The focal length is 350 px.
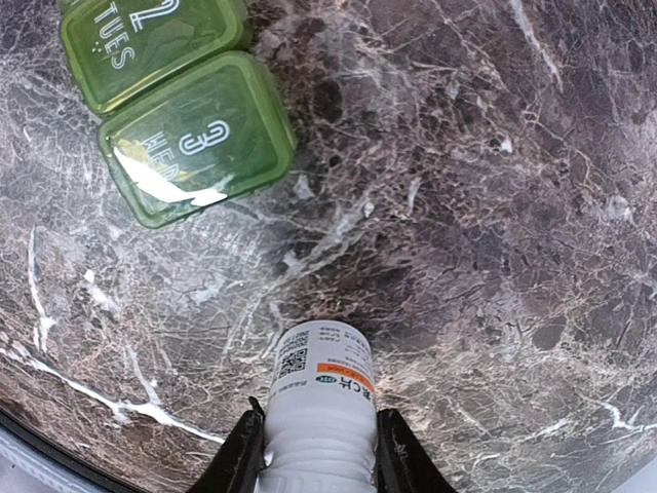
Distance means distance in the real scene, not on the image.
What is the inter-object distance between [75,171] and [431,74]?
11.2cm

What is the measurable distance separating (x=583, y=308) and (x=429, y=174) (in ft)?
0.289

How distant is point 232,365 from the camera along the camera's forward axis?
12.6cm

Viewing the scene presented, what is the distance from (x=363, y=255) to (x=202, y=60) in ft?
0.227

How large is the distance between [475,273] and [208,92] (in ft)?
0.304

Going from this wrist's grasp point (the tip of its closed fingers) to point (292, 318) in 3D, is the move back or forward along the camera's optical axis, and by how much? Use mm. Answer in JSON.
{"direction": "forward", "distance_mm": 22}

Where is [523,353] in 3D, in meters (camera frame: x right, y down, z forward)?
(0.082, 0.043, 0.120)

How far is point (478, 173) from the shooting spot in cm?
9.2

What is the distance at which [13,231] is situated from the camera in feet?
0.347

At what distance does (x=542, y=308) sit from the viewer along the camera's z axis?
111 millimetres

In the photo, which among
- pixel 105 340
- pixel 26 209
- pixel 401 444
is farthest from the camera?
pixel 105 340

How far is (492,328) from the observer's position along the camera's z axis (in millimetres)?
115

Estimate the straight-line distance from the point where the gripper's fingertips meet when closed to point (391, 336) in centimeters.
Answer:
4.0

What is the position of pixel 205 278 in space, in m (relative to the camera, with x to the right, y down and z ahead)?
(-0.037, 0.010, 0.110)

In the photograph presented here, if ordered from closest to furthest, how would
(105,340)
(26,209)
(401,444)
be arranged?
1. (401,444)
2. (26,209)
3. (105,340)

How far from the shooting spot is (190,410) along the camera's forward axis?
14.1 cm

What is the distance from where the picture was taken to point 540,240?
0.100 meters

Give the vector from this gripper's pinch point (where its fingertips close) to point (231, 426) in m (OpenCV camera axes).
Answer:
(-0.040, 0.030, 0.050)

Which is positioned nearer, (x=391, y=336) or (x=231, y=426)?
(x=391, y=336)

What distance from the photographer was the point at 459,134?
3.45 inches

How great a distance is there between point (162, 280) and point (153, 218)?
0.043 meters

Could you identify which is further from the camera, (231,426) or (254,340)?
(231,426)

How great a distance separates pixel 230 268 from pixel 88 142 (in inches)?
2.44

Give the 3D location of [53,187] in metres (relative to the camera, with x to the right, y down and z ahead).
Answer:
(-0.092, -0.021, 0.098)

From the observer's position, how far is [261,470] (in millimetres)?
80

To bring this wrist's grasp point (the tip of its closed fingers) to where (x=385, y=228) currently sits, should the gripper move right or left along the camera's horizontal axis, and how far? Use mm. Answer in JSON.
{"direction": "right", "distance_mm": 19}
